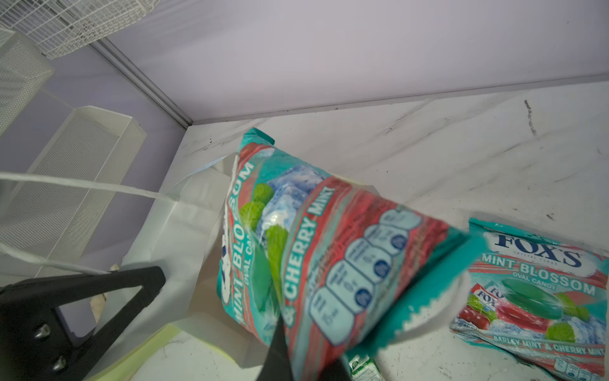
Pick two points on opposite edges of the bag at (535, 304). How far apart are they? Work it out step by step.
Real span ≈ 13.8 cm
Opposite edges: (524, 361), (549, 239)
Span in the image = √((549 − 524)² + (361 − 239)²) = 125 px
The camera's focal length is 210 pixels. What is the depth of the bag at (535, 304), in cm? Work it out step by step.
Distance from the camera = focal length × real span ÷ span in the image = 210 × 13.8 ÷ 125 = 23.2 cm
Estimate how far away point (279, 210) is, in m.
0.090
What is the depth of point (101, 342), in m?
0.138
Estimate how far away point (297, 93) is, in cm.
53.5
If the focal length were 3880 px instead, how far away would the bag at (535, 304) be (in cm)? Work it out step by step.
Distance from the camera = focal length × real span ÷ span in the image = 3880 × 13.8 ÷ 125 = 428.4 cm
